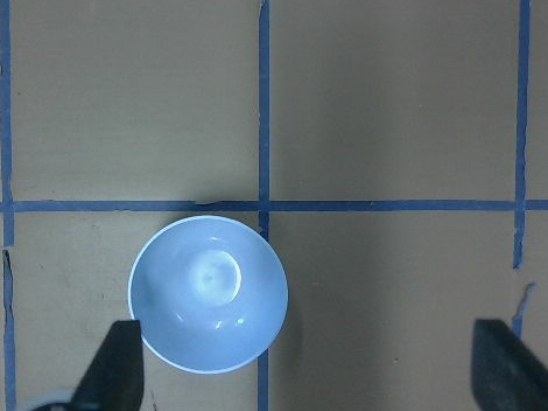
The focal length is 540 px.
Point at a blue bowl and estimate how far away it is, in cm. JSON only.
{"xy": [208, 283], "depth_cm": 51.6}
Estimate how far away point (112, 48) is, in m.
0.510
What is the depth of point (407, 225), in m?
0.513
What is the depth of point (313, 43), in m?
0.507
